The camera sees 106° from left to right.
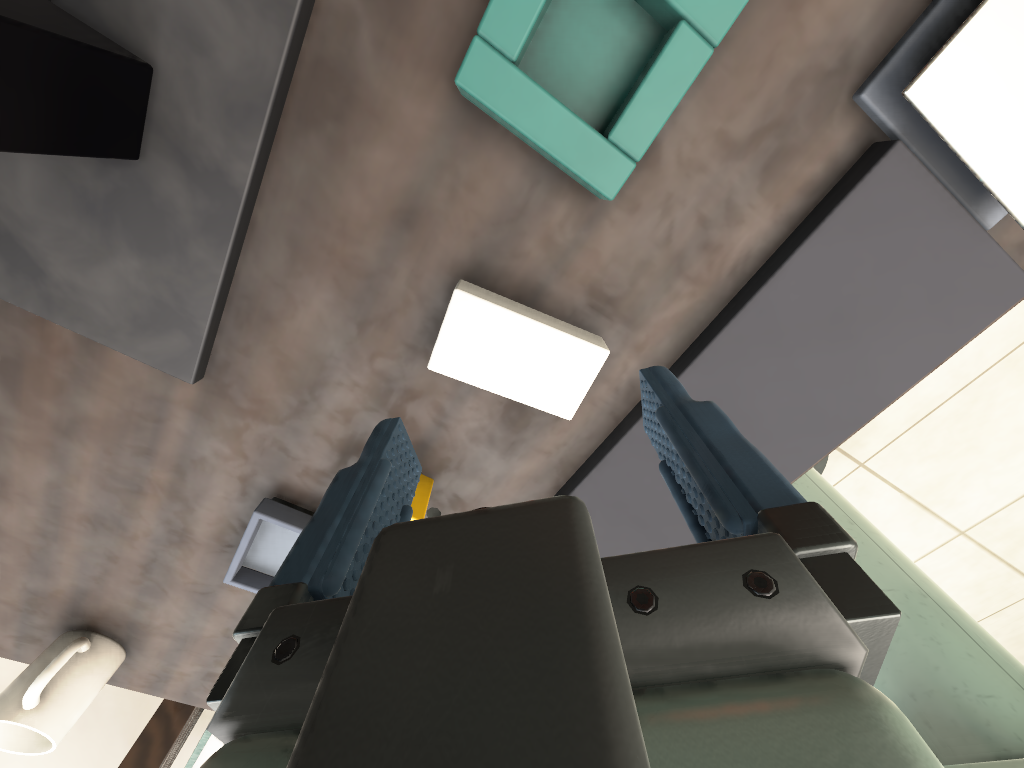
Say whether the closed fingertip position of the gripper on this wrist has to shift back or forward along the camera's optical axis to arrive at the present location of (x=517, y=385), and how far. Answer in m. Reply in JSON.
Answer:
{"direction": "forward", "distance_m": 0.110}

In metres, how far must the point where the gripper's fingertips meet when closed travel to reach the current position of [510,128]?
0.16

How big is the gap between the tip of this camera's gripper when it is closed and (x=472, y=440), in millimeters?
173

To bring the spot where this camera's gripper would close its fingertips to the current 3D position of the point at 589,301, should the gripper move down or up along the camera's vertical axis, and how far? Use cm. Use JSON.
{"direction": "up", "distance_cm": 7.3}

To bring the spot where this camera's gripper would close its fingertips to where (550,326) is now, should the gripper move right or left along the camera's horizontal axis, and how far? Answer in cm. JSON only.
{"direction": "right", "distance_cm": 2.0}

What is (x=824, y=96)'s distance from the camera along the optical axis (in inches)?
8.49

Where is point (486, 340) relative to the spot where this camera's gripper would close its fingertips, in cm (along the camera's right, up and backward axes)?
(-2.1, 4.4, -9.5)

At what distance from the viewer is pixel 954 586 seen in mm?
1567

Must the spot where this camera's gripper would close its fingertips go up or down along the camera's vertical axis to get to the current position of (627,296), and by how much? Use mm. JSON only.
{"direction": "up", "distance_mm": 76}

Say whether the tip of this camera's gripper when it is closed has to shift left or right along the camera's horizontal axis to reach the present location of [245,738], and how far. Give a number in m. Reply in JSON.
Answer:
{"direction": "left", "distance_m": 0.044}

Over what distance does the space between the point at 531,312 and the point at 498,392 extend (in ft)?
0.20

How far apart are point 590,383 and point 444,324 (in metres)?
0.11

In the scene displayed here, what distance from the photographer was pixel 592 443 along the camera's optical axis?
325 mm

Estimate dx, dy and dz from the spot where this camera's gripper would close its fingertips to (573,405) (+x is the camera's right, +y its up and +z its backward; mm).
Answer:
(39, 0, -118)

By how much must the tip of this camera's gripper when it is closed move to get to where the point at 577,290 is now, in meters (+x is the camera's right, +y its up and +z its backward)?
(0.041, 0.080, -0.108)

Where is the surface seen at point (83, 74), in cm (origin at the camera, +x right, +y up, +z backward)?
(-19.0, 13.7, -17.1)

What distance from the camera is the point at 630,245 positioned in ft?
0.83

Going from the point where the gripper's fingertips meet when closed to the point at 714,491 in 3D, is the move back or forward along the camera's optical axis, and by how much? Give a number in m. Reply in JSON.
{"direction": "back", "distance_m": 0.068}

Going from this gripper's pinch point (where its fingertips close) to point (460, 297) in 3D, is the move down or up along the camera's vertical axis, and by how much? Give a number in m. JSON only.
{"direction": "up", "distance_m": 0.069}

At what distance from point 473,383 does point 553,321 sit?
69mm
